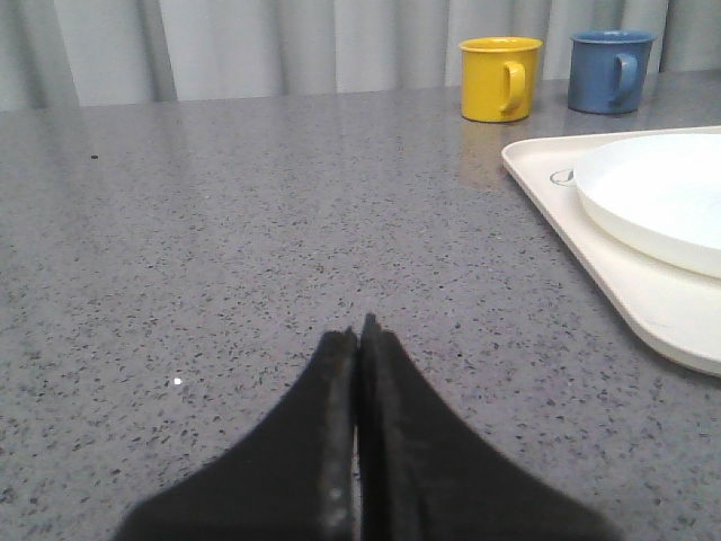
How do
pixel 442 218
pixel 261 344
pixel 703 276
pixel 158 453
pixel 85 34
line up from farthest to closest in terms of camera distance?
pixel 85 34 > pixel 442 218 > pixel 703 276 > pixel 261 344 > pixel 158 453

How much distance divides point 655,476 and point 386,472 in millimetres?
137

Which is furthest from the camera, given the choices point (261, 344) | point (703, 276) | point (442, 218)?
point (442, 218)

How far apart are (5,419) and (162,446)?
2.62 inches

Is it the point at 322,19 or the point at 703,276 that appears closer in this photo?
the point at 703,276

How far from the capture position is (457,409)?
7.84 inches

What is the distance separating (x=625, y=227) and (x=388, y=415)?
0.24 m

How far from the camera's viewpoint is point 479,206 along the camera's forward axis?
35.6 cm

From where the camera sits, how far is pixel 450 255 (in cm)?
30.1

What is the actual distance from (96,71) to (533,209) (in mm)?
558

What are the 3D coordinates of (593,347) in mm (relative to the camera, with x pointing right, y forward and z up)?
(94, 226, -42)

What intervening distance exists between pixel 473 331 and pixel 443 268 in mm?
55

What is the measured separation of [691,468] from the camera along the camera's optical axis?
0.17m

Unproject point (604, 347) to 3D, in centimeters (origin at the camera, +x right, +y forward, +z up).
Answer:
(9.8, 22.5, -4.1)

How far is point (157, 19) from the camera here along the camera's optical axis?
0.66 meters

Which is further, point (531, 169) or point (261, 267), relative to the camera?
point (531, 169)

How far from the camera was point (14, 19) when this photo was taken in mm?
643

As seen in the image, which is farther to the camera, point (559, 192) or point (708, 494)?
point (559, 192)

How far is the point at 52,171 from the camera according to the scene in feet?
1.53

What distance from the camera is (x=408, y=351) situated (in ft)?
0.76

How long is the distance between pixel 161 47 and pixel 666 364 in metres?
0.65

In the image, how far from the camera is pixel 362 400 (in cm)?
10.1

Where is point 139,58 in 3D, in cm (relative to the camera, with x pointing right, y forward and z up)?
(-26.5, 66.3, 22.3)
